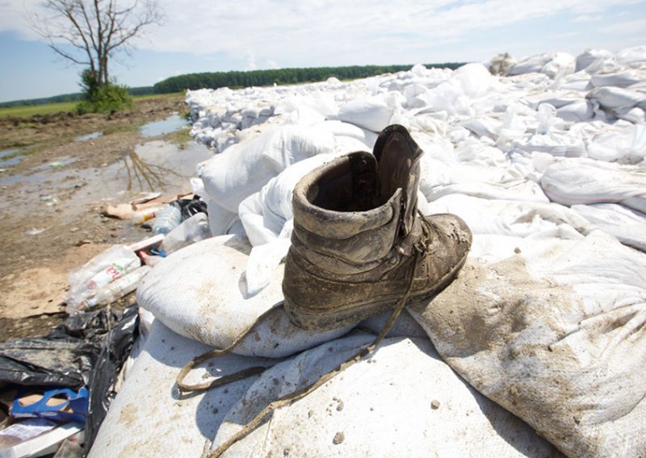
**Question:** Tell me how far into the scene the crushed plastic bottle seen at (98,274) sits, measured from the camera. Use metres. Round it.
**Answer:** Roughly 1.18 metres.

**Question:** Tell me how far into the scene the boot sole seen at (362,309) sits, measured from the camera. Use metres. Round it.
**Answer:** Roughly 0.57 metres.

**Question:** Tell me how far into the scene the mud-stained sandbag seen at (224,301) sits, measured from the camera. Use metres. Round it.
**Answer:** Roughly 0.65 metres.

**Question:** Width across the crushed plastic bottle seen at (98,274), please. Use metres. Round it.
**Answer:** Roughly 0.09 metres.

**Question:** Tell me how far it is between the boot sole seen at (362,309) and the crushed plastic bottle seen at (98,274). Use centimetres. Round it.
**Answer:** Roughly 95 centimetres.

